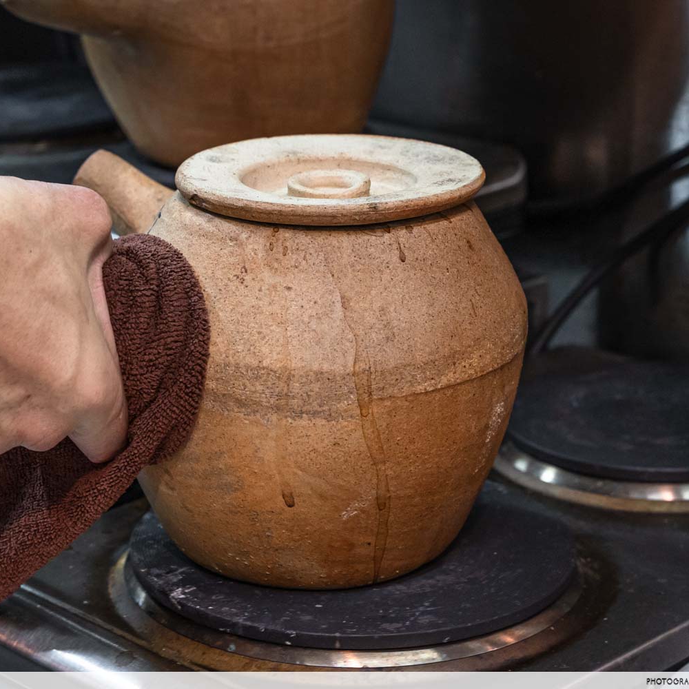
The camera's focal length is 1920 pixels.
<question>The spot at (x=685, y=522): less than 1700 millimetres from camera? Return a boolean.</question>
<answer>True</answer>
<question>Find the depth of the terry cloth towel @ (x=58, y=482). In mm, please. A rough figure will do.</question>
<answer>755</answer>
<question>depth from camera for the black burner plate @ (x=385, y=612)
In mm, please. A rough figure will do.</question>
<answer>768</answer>
